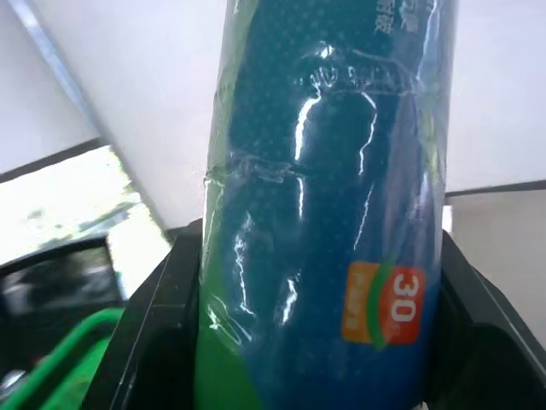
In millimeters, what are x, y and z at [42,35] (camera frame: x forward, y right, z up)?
(693, -482, 358)

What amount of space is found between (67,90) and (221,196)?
845mm

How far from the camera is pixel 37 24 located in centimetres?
67.8

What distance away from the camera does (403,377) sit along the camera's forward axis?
0.061 m

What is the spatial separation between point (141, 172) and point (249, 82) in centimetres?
76.8

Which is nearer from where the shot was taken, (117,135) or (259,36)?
(259,36)

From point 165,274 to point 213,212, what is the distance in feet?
0.053

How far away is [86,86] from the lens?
70.7 centimetres

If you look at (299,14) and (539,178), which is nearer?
(299,14)

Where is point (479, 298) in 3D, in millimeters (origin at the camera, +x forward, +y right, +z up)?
(61, 38, -17)

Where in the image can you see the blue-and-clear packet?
(325,154)

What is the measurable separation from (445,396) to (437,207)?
0.116ft

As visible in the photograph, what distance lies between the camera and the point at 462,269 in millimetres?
66

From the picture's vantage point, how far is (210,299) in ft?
0.201

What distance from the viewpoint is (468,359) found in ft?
0.193

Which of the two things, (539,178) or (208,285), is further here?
(539,178)

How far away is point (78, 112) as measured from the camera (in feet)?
2.481

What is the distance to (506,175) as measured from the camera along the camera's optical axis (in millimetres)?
472
